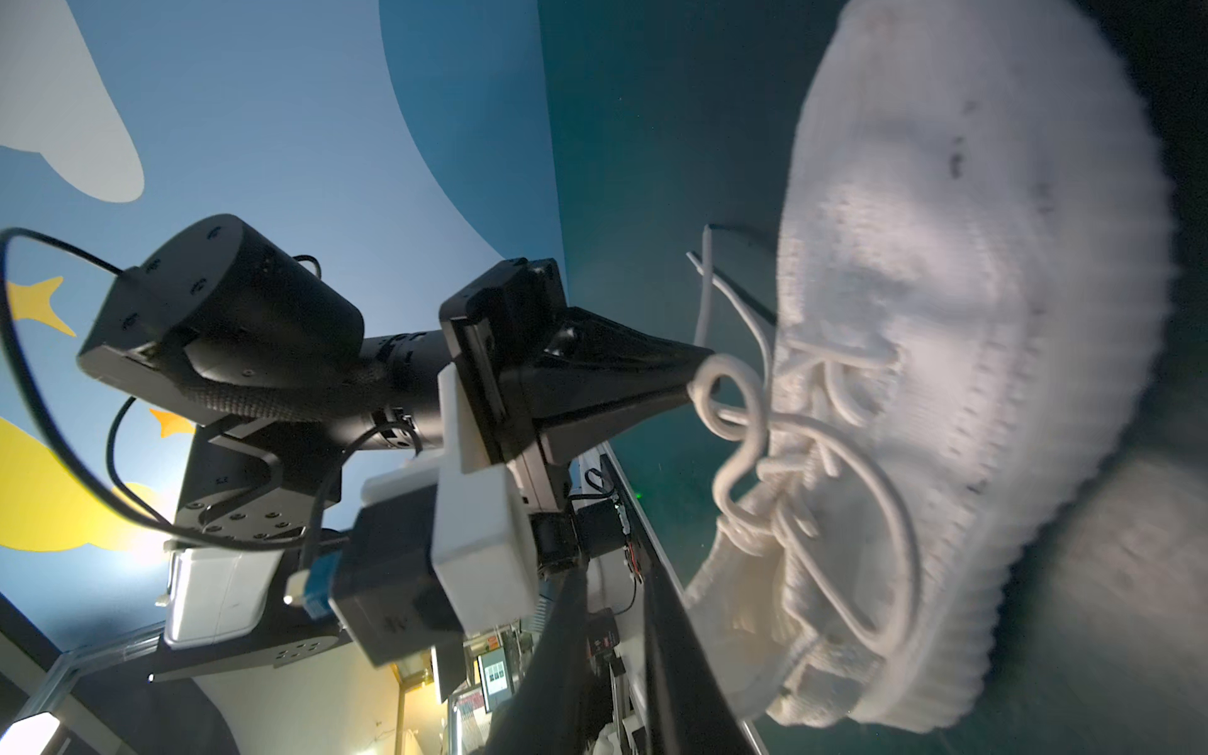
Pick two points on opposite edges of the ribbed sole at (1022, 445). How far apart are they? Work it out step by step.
Actual size ≈ 18.1 cm
Edge pixels: (971, 707), (1102, 38)
Size in the image = √((1102 − 971)² + (707 − 38)²) = 682 px
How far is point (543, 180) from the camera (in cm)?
65.3
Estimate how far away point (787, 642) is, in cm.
14.1
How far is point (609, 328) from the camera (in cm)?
18.4
